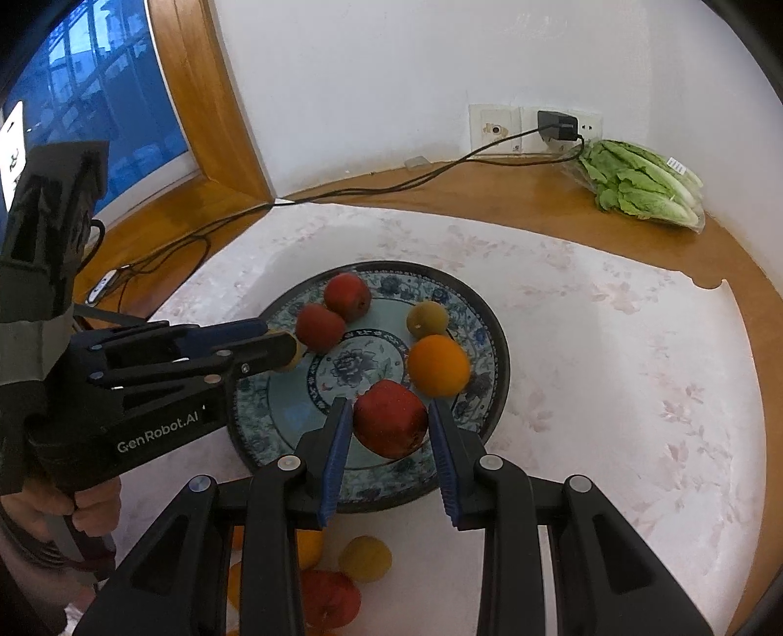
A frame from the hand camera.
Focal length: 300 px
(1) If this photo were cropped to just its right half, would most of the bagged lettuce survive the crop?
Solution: Yes.
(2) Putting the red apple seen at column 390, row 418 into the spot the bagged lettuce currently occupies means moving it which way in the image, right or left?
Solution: Right.
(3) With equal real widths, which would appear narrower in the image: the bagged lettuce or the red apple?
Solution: The bagged lettuce.
